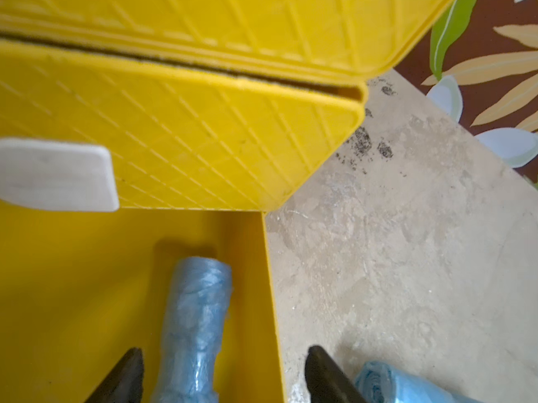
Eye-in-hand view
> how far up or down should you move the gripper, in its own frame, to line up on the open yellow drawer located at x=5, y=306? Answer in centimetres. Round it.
down by 3cm
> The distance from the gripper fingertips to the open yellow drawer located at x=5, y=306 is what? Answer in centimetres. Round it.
14cm
